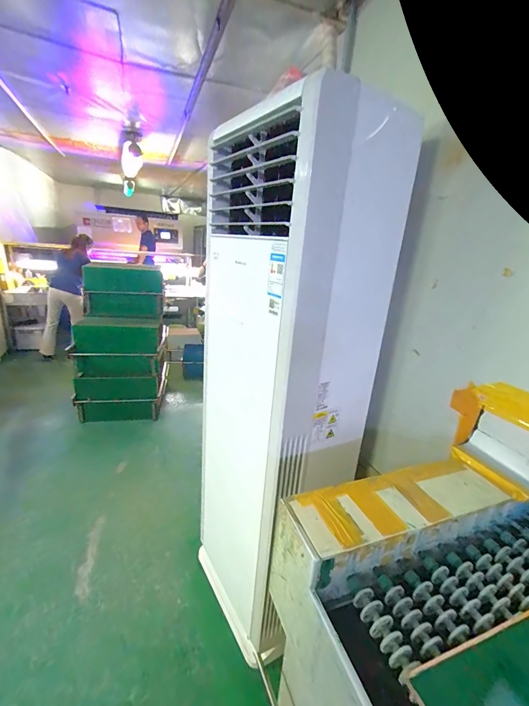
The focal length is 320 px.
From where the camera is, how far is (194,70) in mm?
1757

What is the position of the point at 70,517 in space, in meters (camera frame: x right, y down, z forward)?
(-1.120, 0.948, 1.872)

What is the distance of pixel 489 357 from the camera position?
85.7 centimetres

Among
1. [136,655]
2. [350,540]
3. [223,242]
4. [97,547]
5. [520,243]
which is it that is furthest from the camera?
[97,547]

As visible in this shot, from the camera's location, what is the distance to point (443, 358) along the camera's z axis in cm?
96.7

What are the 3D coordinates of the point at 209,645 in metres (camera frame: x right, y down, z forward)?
(-0.228, 1.218, 1.347)

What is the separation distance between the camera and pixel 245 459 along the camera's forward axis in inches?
63.35

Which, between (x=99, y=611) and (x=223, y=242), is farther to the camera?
(x=99, y=611)

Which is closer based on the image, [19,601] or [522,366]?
[522,366]

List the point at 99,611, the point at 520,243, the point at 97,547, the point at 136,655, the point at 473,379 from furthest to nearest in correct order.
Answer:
the point at 97,547 → the point at 99,611 → the point at 136,655 → the point at 473,379 → the point at 520,243

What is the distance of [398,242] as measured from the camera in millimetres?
917

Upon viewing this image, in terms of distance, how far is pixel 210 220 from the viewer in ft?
3.786

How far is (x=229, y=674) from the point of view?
1232mm

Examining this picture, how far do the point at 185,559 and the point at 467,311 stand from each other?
5.783ft

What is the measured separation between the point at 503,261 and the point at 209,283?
3.095ft

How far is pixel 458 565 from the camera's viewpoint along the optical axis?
0.628m

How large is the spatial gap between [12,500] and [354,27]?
2.879 m

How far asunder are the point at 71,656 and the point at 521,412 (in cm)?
181.0

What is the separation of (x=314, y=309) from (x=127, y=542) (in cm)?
170.1

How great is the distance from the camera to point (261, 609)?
4.287ft

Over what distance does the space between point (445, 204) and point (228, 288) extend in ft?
2.571

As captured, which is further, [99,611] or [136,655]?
[99,611]

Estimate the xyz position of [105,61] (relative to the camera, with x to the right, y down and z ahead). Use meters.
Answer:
(-0.847, -1.553, 1.722)
